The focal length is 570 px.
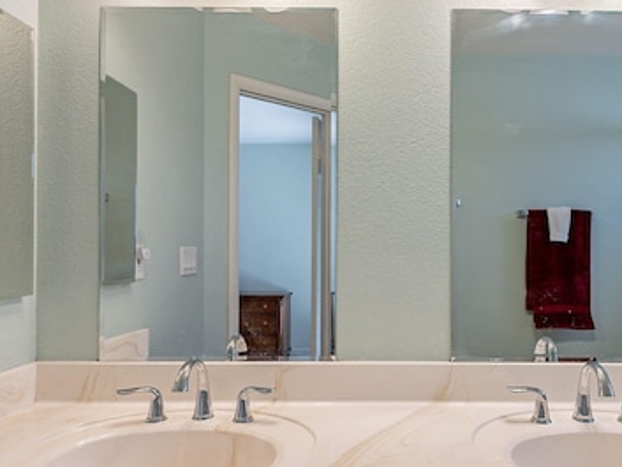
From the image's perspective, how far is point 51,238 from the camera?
60.5 inches

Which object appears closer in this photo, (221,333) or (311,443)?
(311,443)

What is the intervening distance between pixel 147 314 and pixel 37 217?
0.36 m

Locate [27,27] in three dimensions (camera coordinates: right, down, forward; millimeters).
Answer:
(-671, -495, 1491)

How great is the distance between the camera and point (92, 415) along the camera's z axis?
1.39 meters

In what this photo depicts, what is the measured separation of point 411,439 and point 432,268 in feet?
1.45

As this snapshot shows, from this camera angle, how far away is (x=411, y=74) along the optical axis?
4.69ft

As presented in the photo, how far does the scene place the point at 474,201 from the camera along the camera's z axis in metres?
1.40

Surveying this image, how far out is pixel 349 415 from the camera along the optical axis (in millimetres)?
1309

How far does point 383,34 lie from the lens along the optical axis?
56.7 inches

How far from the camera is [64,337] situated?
60.3 inches

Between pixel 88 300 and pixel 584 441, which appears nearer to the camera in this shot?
pixel 584 441

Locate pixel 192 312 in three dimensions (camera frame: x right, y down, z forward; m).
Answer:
(-0.29, 0.20, 1.50)

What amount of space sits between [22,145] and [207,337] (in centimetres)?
64

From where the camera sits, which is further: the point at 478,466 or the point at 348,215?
the point at 348,215

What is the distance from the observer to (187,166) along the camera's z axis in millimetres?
1523

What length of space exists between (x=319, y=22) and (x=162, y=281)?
2.52ft

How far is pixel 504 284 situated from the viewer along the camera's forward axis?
1388 mm

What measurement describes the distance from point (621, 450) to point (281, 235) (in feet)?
3.05

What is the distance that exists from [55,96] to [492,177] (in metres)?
1.12

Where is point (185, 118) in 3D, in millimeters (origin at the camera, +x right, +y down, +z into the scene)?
(-311, -292, 1523)
